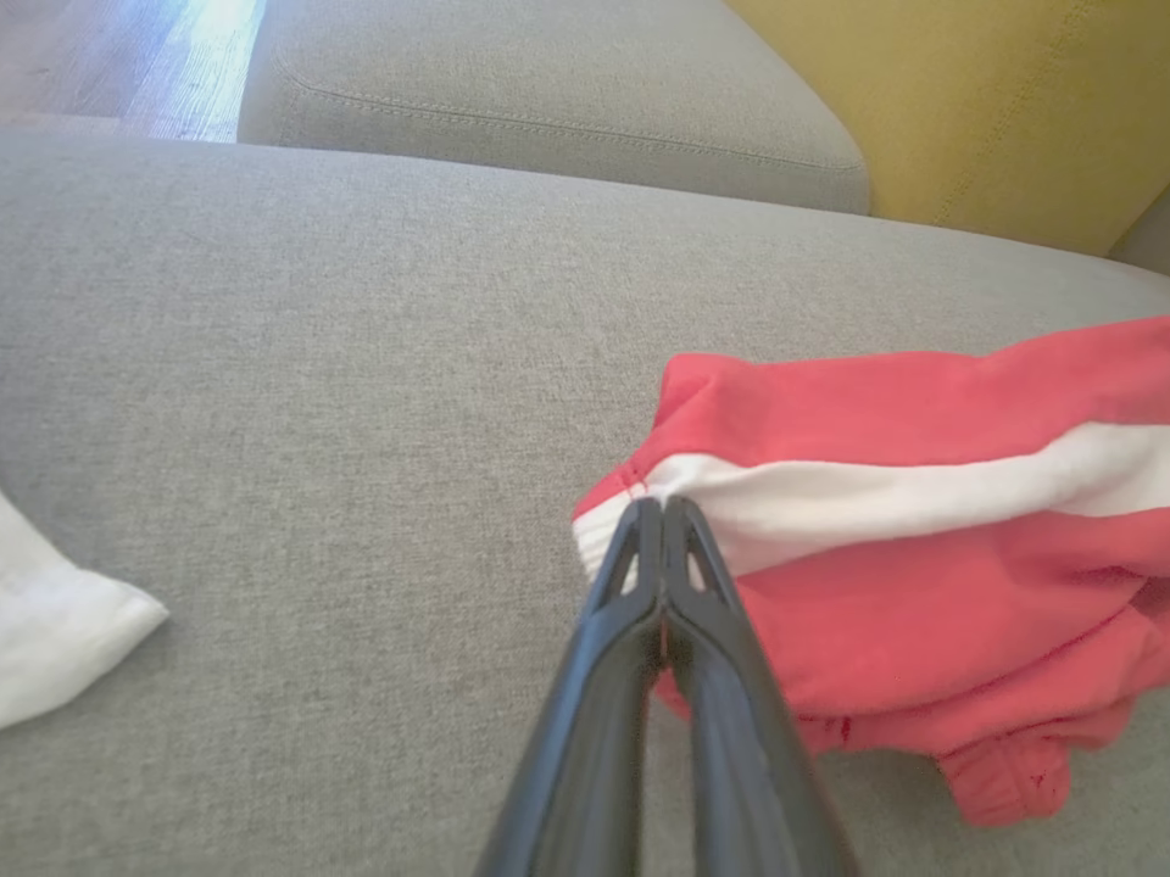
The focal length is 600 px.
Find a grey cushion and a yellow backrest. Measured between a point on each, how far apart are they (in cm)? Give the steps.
Grey cushion: at (607, 89), depth ≈ 48.5 cm
Yellow backrest: at (1030, 107), depth ≈ 52.6 cm
Difference across the image ≈ 38.0 cm
Depth difference = 52.6 - 48.5 = 4.1 cm
Distance = √(difference across the image² + depth difference²) = √(38.0² + 4.1²) = 38.2 cm
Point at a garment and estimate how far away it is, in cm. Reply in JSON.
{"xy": [992, 515], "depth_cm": 14.0}
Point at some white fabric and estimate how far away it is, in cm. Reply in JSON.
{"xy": [791, 507], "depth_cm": 11.9}
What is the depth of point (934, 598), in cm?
13.3
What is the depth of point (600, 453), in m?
0.193
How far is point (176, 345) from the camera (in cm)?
17.9
